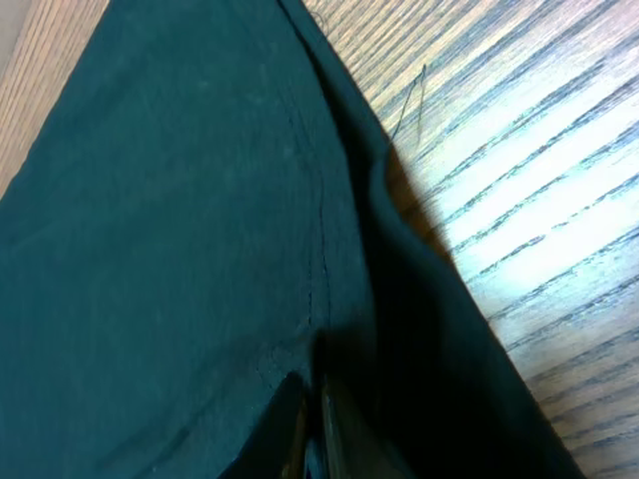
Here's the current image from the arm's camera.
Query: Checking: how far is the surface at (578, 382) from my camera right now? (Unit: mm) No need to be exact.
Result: 113 mm
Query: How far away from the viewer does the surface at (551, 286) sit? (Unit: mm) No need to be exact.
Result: 116 mm
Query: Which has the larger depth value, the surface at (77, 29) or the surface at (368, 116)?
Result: the surface at (77, 29)
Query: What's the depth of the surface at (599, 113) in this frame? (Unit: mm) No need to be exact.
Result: 109 mm
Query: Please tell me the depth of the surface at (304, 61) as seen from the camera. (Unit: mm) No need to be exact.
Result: 147 mm
